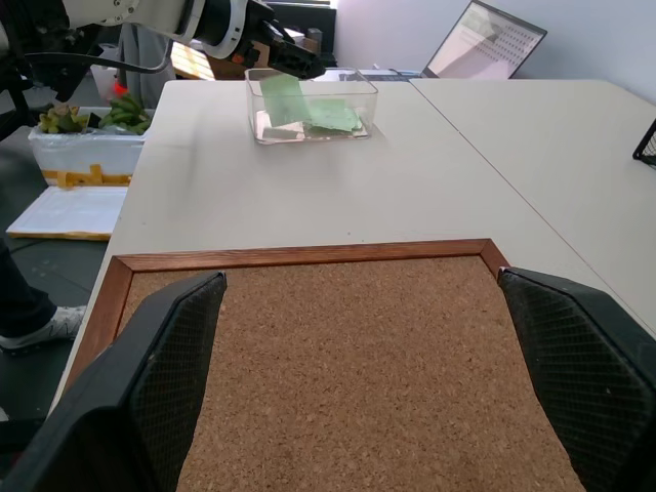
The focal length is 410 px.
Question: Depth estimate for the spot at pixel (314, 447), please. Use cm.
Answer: The camera is 19.3 centimeters from the spot at pixel (314, 447).

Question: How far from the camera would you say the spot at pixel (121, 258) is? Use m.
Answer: Maybe 0.282 meters.

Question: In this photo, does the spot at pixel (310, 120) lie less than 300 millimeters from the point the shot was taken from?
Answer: no

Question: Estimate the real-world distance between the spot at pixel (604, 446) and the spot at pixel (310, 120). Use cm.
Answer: approx 45.3 centimeters

